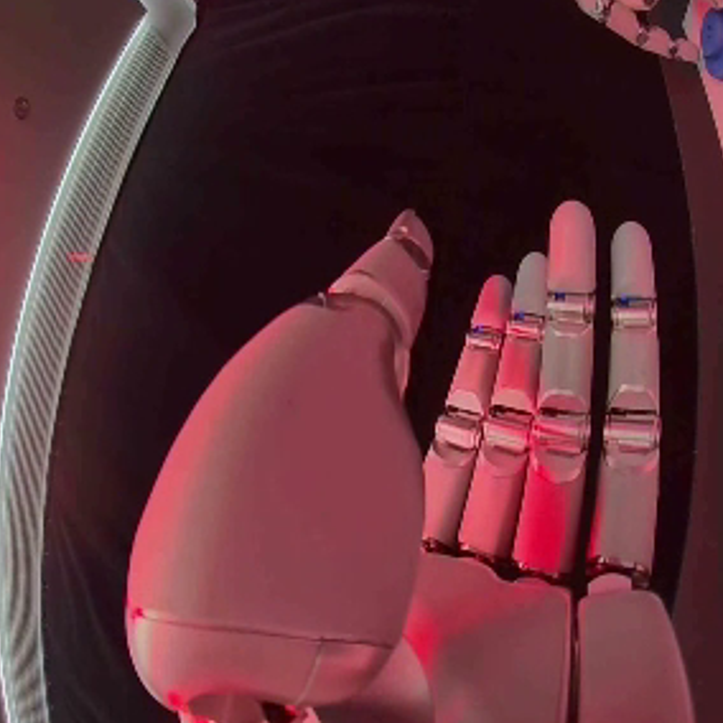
Tell me the distance between the camera and the spot at column 133, row 126. Answer in centimeters. Use a full sentence.
=> The estimated depth of the spot at column 133, row 126 from the camera is 100.8 cm.
What distance is the spot at column 660, row 253 from the camera at? Answer in centimeters. Use a full sentence.
=> The spot at column 660, row 253 lies at roughly 26.6 cm from the camera.
how far away is the spot at column 670, row 301 from the camera in this shot
Answer in centimeters. Use a full sentence.
=> The distance between the lens and the spot at column 670, row 301 is 25.2 cm.
Which is farther from the spot the photo was taken from, the spot at column 668, row 194 or the spot at column 95, row 212? Use a full sentence.
=> Measured from the camera, the farther of the spot at column 668, row 194 and the spot at column 95, row 212 is the spot at column 95, row 212.
Please estimate how far the spot at column 670, row 301 lies from the spot at column 95, row 212. Answer in centimeters. Use a full sentence.
=> The straight-line distance between the spot at column 670, row 301 and the spot at column 95, row 212 is 146.5 cm.
What's the as-the-crow-flies distance from the spot at column 668, row 194 to the spot at column 660, row 253? Answer in centimeters. Use a full sentence.
=> Measured point to point, the spot at column 668, row 194 and the spot at column 660, row 253 are 6.5 cm apart.
Estimate the camera's range to the spot at column 113, row 82. Answer in centimeters. Use a full sentence.
=> The spot at column 113, row 82 lies at roughly 93.3 cm from the camera.
